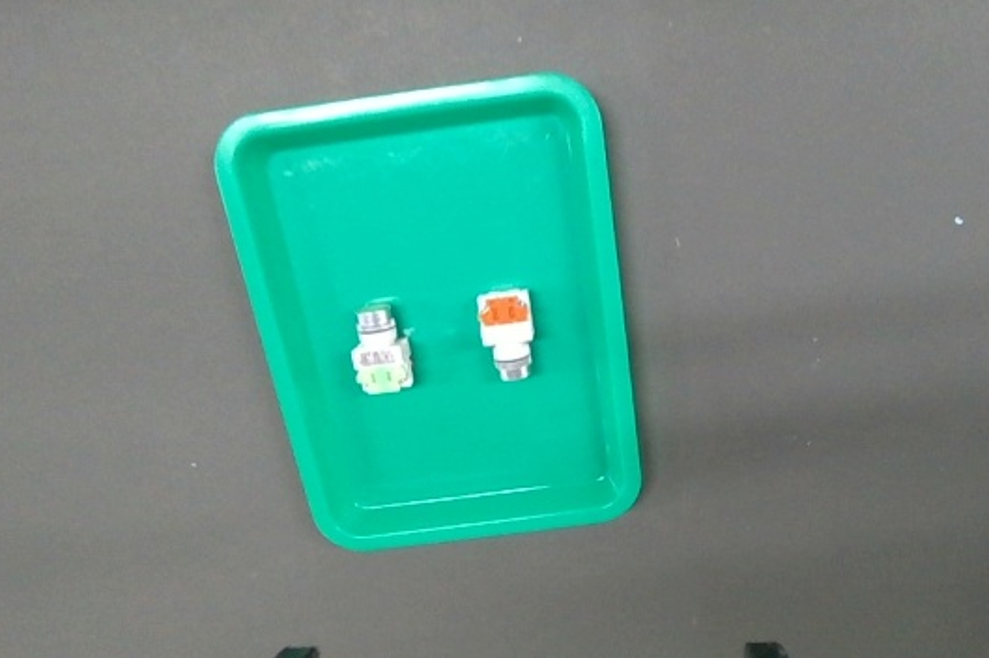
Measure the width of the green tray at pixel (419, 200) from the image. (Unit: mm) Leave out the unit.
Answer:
264
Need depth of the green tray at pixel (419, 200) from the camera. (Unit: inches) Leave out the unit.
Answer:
21
